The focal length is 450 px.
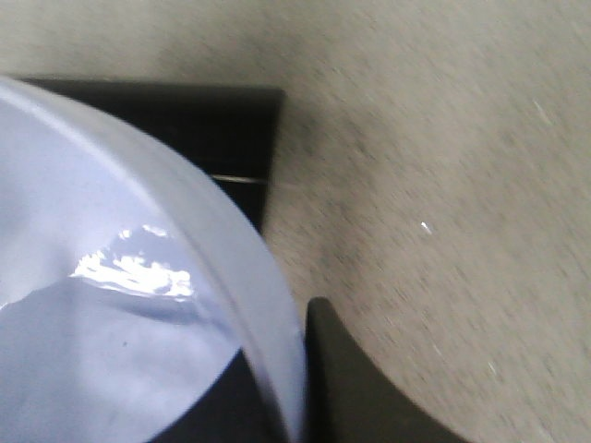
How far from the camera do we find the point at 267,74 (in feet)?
1.360

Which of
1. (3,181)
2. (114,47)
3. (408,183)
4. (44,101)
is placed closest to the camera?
(44,101)

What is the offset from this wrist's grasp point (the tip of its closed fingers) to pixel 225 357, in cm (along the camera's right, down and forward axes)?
(-2.3, 1.3, 2.1)

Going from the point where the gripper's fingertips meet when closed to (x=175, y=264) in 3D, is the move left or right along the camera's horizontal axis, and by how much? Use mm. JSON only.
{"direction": "left", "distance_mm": 39}

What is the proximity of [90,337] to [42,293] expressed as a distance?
0.069 ft

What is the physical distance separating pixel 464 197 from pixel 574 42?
0.151m

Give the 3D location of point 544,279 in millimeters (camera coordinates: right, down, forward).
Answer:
(171, 47, 318)

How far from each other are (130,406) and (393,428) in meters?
0.108

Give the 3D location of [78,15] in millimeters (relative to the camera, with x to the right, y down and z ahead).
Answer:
(-237, -212, 491)

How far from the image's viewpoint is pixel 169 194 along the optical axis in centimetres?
7.9

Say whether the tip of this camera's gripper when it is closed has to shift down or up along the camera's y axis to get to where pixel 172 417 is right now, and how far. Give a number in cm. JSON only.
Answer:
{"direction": "down", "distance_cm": 3.2}

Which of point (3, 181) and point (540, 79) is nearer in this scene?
point (3, 181)

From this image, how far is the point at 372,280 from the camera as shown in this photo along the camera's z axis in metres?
0.346

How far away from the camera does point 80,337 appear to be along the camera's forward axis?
14.8 centimetres

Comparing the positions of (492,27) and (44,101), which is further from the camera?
(492,27)

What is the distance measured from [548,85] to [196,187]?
1.136ft

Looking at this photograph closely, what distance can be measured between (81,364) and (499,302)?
0.274 m

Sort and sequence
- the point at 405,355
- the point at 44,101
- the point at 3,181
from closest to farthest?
the point at 44,101, the point at 3,181, the point at 405,355

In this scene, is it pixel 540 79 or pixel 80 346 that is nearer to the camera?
pixel 80 346

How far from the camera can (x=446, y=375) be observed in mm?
316

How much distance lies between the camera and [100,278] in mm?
149

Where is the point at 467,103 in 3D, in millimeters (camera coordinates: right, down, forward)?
(135, -87, 364)

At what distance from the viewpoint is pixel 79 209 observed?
0.136m

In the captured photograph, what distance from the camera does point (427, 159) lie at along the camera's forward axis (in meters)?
0.360

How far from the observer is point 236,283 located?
8.4cm

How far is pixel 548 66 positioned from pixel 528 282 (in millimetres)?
170

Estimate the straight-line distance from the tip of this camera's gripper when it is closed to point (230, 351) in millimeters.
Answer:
31
